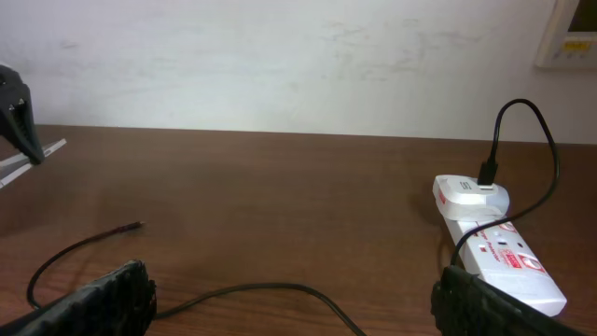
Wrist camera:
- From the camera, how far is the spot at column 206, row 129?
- about 25.9 inches
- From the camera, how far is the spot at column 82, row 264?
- about 12.7 inches
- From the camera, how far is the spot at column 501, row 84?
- about 21.4 inches
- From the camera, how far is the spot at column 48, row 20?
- about 23.1 inches
